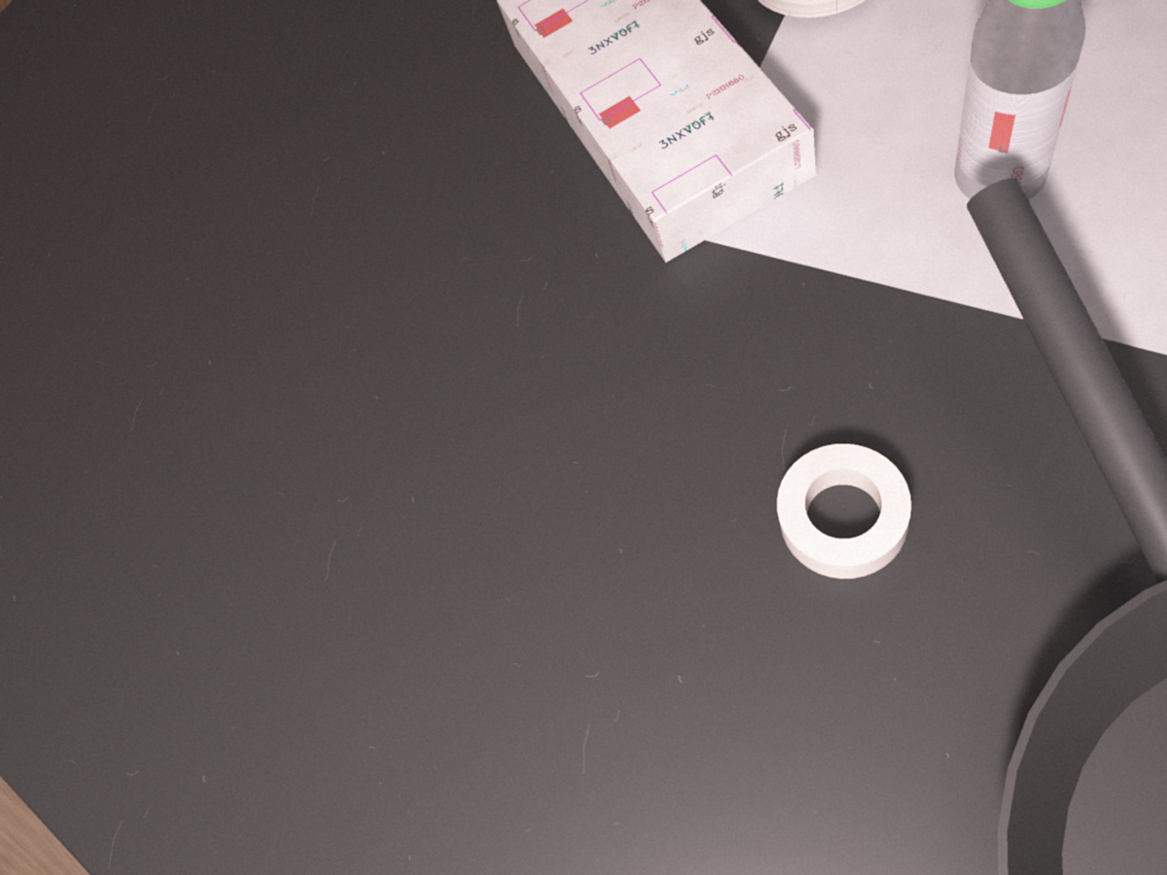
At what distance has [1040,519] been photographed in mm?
424

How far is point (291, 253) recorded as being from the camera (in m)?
0.587

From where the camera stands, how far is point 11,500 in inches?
22.14

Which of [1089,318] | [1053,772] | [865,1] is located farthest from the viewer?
[865,1]

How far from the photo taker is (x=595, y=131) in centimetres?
51.9

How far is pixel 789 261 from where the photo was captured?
0.504m

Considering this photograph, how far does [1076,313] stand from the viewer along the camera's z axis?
39.0 cm

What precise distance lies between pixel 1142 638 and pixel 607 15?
40.4 centimetres

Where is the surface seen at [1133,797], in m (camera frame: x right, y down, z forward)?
(0.204, 0.133, 0.372)

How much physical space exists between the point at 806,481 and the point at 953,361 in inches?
3.74

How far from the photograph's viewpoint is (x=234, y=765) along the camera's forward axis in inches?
18.37

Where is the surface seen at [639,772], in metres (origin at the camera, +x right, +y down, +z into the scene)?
(0.023, 0.141, 0.422)

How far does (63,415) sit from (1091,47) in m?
0.592

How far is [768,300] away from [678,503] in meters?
0.114

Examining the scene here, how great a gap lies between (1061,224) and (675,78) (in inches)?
8.00

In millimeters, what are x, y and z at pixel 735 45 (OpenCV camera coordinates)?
(79, -203, 520)

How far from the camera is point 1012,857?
1.119 ft

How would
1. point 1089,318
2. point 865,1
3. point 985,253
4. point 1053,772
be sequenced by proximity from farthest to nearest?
point 865,1 > point 985,253 > point 1089,318 > point 1053,772

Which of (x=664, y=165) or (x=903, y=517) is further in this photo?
(x=664, y=165)

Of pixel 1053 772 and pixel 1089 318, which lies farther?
pixel 1089 318

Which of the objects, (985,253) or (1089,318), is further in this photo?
(985,253)

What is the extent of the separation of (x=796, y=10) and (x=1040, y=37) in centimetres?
18.7

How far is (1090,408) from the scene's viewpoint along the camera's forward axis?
1.257 ft
